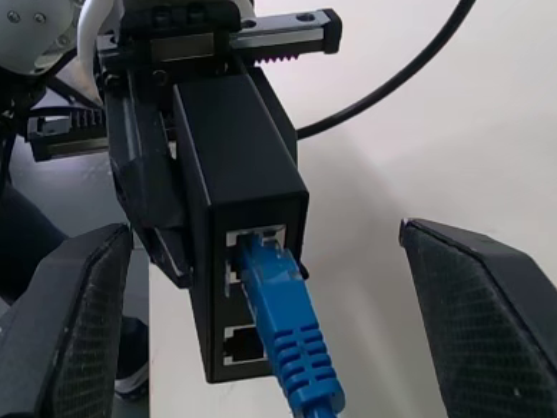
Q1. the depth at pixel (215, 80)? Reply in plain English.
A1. The z-distance from the camera to pixel (215, 80) is 13.6 cm.

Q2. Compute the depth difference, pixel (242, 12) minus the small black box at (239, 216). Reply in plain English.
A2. Relative to the camera, pixel (242, 12) is deeper than the small black box at (239, 216) by 7.0 cm.

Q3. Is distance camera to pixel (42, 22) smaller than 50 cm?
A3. Yes.

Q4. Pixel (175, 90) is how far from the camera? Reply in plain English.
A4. From where the picture was taken, pixel (175, 90) is about 13.2 cm away.

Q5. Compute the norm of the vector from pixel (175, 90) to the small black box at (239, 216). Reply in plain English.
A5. Between pixel (175, 90) and the small black box at (239, 216), the distance is 4.2 cm.

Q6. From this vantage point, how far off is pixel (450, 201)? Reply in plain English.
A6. The camera is separated from pixel (450, 201) by 27.5 cm.

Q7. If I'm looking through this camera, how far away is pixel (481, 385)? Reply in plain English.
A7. The range from the camera to pixel (481, 385) is 8.0 cm.

